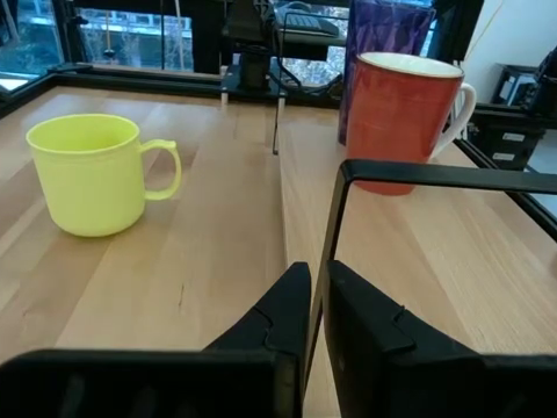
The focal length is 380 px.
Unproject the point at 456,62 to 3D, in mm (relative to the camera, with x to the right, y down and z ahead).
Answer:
(353, -290, 736)

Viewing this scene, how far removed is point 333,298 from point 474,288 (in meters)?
0.243

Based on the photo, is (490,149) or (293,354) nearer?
(293,354)

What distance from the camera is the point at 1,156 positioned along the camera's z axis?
17.92 inches

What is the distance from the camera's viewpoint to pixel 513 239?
1.353 feet

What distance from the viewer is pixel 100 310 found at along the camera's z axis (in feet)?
0.916

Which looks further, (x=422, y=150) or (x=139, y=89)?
(x=139, y=89)

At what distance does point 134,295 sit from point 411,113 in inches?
10.94

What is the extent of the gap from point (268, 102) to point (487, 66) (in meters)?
3.381

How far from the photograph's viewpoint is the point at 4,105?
0.552 m

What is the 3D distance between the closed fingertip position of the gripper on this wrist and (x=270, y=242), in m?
0.262

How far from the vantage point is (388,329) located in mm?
64

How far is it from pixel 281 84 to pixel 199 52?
0.412m

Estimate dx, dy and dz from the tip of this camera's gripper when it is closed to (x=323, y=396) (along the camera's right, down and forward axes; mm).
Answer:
(13, 81, 91)

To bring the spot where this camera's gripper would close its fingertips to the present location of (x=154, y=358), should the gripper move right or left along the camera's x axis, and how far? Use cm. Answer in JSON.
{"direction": "left", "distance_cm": 2.3}

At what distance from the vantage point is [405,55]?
0.366 metres

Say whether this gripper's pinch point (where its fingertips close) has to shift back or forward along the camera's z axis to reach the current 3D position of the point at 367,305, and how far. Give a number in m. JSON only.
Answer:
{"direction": "back", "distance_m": 0.036}

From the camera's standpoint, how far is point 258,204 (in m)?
0.422

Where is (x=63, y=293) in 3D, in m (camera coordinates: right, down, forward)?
(-0.166, 0.065, 0.289)

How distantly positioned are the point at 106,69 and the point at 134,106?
0.628 feet

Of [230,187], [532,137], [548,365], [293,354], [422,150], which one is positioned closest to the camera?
[548,365]

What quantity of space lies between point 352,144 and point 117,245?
24.2 cm

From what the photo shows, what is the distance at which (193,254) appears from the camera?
342 millimetres

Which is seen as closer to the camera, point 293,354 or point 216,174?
point 293,354

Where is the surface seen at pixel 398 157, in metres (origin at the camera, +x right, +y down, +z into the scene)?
(0.114, -0.049, 0.355)

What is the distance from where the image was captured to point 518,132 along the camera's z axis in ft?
2.610

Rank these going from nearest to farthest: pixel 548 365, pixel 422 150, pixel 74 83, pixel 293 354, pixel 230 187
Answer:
pixel 548 365 → pixel 293 354 → pixel 422 150 → pixel 230 187 → pixel 74 83
